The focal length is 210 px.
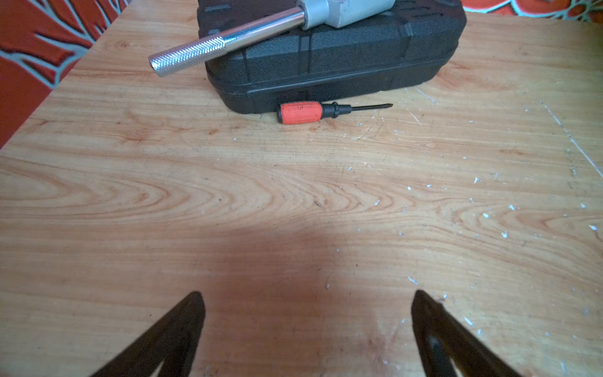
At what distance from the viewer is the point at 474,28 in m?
0.313

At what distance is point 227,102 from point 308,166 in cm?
9.6

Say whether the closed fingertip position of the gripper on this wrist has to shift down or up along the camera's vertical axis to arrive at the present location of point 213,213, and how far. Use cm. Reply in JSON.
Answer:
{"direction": "up", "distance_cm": 2.7}

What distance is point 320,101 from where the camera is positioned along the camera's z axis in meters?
0.213

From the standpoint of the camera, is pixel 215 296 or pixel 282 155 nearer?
pixel 215 296

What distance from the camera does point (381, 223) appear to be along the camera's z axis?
0.559 ft

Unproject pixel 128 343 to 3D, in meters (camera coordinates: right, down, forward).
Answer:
(-0.108, 0.093, 0.129)

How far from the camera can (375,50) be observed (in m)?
0.185

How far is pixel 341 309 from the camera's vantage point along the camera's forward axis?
5.58 inches

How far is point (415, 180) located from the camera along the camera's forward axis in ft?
0.622

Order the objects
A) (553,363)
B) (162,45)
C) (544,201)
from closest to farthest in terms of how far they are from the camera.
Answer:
(553,363), (544,201), (162,45)

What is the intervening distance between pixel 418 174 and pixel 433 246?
0.200 feet

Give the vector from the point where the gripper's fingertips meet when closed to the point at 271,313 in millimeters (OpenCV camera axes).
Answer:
(-22, 30, 45)

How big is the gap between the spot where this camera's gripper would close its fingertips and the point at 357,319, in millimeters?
67

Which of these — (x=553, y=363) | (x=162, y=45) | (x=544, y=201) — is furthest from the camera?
(x=162, y=45)

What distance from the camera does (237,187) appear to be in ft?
0.589

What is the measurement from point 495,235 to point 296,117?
0.624 feet

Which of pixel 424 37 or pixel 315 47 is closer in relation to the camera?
pixel 315 47

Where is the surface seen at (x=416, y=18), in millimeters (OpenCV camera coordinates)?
(97, -135, 186)

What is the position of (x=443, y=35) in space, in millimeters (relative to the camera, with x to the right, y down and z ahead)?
(126, -126, 194)

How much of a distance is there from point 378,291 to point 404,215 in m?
0.060

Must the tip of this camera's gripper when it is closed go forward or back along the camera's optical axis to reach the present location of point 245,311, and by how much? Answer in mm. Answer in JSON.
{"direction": "forward", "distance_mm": 45}

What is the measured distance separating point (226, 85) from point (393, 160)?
0.526 feet

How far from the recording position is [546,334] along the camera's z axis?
0.140 meters

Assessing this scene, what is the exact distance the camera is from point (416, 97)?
0.783 ft

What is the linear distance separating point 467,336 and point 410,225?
108 mm

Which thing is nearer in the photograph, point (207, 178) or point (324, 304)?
point (324, 304)
